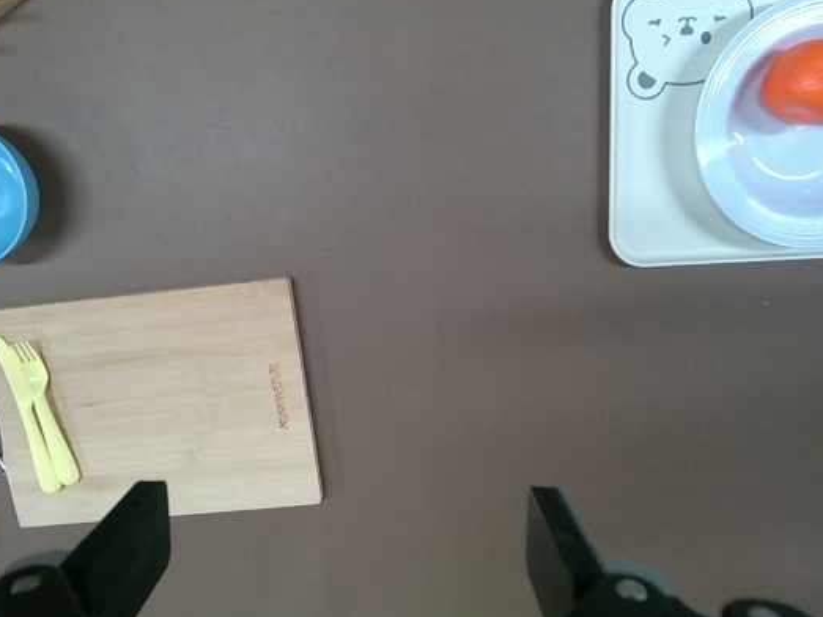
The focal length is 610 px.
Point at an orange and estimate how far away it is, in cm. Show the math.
Position in the image: (817, 79)
Opposite edges: (815, 40), (815, 123)
Apparent size = 123 − 40 = 83 px
True size ≈ 7.0 cm
Distance from the camera = focal length × true size / apparent size = 610 × 7.0 / 83 = 51.4 cm
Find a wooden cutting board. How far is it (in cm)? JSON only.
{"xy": [178, 386], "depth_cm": 61.3}
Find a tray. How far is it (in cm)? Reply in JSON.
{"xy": [667, 221], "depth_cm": 57.7}
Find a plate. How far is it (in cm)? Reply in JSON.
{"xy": [797, 184], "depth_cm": 56.6}
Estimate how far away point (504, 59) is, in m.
0.557
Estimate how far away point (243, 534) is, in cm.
65.7
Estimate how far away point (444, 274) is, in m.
0.597
